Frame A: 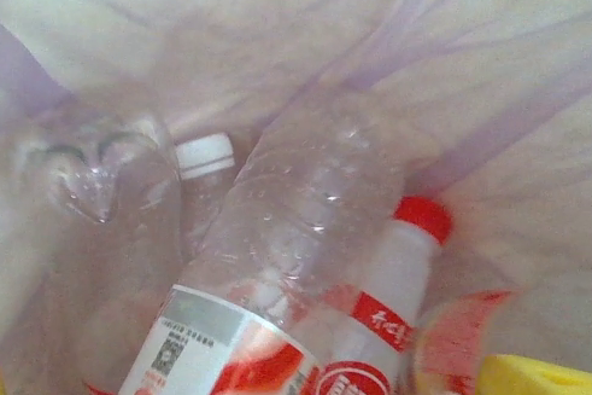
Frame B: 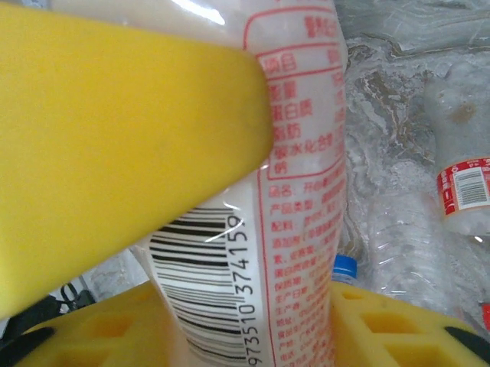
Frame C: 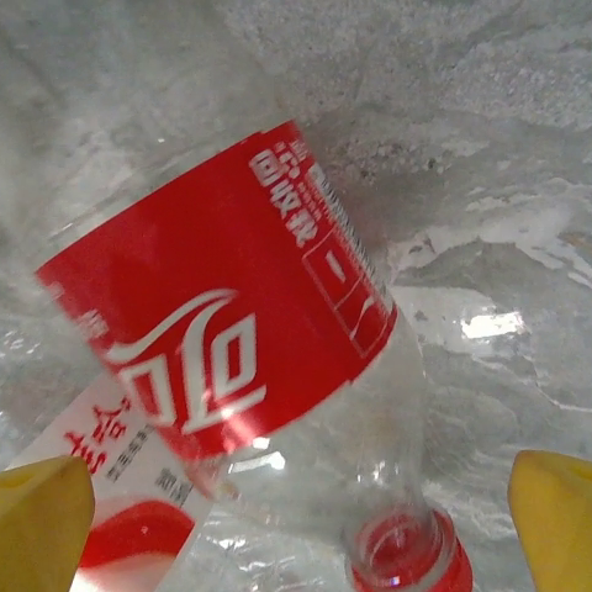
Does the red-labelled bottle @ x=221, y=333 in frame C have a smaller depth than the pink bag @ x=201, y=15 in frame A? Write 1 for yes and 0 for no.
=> 1
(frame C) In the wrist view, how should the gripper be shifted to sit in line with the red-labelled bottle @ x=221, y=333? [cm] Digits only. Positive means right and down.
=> (-1.3, -3.3)
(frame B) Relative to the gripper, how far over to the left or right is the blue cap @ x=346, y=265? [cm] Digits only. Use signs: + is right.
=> +9.4
